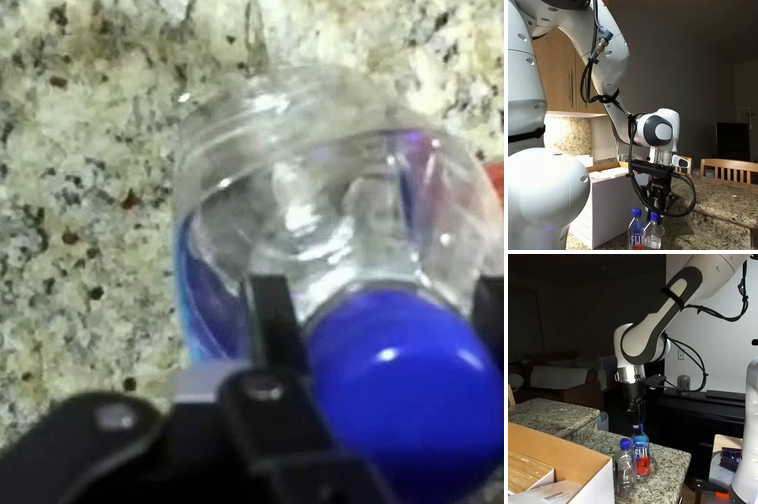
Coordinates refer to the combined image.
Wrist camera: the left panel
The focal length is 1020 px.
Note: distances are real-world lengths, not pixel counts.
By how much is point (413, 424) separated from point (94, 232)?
19.5 cm

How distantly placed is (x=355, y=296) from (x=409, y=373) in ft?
0.063

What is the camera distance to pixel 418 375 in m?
0.145

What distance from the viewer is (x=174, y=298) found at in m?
0.332

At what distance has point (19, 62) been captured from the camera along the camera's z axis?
0.309 m

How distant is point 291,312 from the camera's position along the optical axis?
0.154m

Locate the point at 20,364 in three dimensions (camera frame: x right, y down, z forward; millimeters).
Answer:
(-76, 37, 328)

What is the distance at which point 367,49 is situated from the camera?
1.071 feet

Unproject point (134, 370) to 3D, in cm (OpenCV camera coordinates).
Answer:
(-3.9, 3.9, 33.5)

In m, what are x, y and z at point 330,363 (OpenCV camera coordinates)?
(0.011, 0.016, 0.148)

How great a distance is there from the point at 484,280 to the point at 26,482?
0.092m

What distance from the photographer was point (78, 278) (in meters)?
0.326

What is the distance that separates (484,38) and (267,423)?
24.1cm

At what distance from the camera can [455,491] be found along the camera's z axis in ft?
0.493

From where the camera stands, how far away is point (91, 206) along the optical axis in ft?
1.056

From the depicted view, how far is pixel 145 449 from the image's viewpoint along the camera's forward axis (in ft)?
0.378
